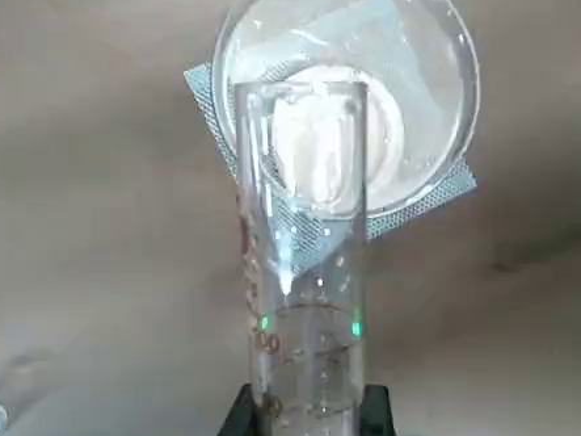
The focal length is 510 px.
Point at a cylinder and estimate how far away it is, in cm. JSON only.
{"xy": [302, 133], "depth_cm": 12.0}
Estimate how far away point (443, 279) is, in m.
0.434
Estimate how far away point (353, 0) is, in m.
0.239
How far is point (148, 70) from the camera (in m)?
0.399
